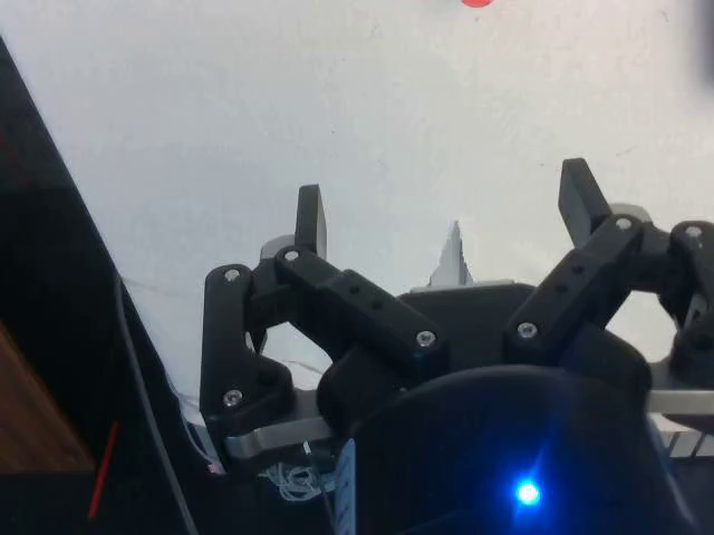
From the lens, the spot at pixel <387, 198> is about 679 mm away.
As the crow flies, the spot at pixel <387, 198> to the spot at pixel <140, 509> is 753 mm.
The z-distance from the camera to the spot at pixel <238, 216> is 700 mm.
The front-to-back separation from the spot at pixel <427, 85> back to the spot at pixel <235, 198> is 95 mm.
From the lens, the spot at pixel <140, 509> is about 1129 mm away.
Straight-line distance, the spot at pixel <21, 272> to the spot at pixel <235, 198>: 836 mm.
